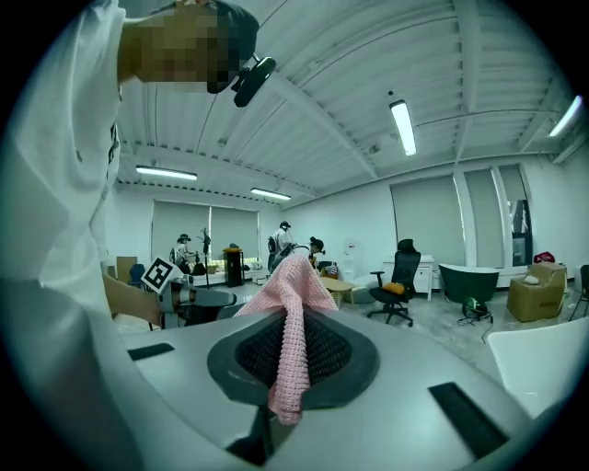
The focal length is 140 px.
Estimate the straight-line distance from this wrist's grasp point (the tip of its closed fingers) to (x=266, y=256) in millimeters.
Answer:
5023

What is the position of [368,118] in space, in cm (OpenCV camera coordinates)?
(100.0, -167.3, 148.2)

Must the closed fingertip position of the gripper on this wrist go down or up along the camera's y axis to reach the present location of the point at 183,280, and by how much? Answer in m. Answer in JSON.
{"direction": "down", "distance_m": 0.035}

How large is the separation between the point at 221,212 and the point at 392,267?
488.1 centimetres

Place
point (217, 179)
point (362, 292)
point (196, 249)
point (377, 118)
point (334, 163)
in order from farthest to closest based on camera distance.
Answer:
point (196, 249) → point (217, 179) → point (334, 163) → point (362, 292) → point (377, 118)

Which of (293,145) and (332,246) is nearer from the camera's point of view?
(293,145)

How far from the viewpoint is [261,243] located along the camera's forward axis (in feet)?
16.066

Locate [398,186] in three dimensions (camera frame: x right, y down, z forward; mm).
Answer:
(2470, -1227, 2848)

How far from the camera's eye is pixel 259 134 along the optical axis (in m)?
1.836

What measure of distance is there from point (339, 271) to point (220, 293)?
12.479 feet

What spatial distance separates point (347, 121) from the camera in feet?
5.267

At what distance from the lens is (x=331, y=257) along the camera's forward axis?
392.8 centimetres

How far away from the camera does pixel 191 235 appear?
3555mm

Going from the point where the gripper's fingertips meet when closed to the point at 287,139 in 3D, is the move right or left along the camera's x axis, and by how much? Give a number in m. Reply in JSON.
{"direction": "left", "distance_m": 0.159}

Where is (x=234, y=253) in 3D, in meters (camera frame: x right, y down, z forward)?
(-1.863, 0.500, 3.850)

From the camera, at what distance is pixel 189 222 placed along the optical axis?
11.539ft

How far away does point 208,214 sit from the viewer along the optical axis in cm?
389.3

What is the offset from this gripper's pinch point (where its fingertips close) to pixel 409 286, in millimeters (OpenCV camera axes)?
(1435, 591, 1340)

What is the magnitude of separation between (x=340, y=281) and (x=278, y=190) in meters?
3.204

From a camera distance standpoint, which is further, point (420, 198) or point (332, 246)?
point (332, 246)

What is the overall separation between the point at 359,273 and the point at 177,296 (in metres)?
3.716

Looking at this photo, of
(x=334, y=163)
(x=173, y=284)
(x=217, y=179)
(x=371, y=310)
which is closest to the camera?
(x=173, y=284)

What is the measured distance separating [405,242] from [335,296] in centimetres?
137.1

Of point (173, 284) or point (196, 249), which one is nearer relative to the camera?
point (173, 284)

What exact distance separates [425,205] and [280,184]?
346.7 cm

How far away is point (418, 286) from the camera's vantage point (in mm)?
2045

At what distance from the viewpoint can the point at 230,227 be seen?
430.6 centimetres
